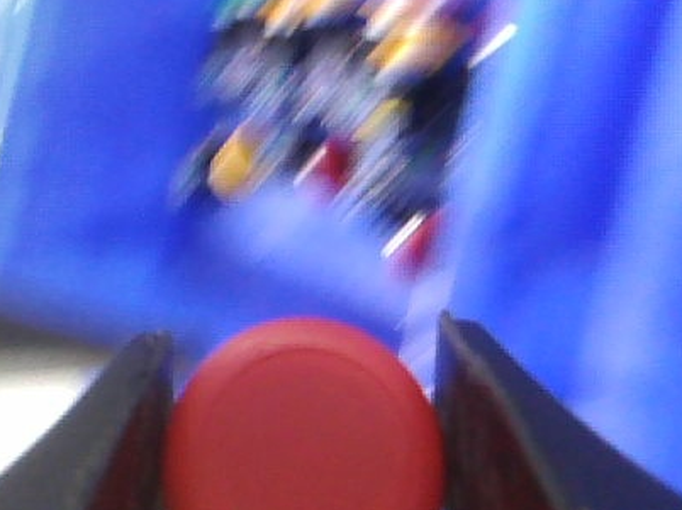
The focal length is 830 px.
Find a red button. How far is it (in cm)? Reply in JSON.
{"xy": [306, 451], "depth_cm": 9.8}
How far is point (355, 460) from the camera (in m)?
0.098
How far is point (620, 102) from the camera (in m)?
0.194
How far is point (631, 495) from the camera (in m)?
0.073
